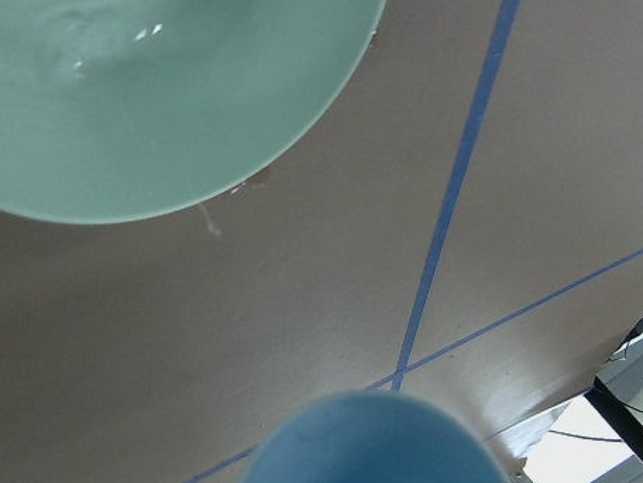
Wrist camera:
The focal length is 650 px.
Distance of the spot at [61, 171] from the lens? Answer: About 170 mm.
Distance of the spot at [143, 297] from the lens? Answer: About 278 mm.
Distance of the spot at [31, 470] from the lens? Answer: About 335 mm.
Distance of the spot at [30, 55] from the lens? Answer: About 170 mm.
